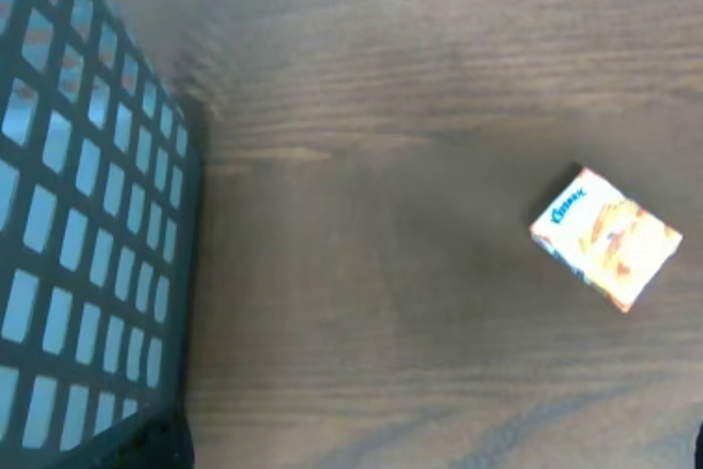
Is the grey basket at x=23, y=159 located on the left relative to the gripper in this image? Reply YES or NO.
YES
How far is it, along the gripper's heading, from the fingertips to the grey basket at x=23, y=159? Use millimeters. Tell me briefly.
The axial distance from the jaws to the grey basket at x=23, y=159 is 153 mm.
